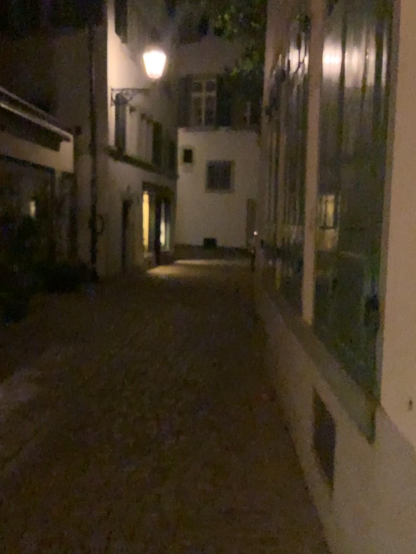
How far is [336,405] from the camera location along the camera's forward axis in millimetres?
2966

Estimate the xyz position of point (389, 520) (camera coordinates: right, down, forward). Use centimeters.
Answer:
(54, 73, 200)

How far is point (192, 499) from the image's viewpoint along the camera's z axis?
350 centimetres

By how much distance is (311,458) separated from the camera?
3486mm

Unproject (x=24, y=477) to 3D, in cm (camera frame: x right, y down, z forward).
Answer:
(-106, 116, 379)

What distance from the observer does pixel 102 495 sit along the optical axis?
11.6 ft

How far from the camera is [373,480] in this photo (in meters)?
2.22

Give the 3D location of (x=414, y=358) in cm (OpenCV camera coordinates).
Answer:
(55, 22, 181)

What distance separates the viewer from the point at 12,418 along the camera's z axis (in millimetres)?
4809

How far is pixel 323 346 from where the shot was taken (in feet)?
10.5

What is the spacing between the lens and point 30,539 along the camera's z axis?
3076 millimetres

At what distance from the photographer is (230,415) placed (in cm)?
497
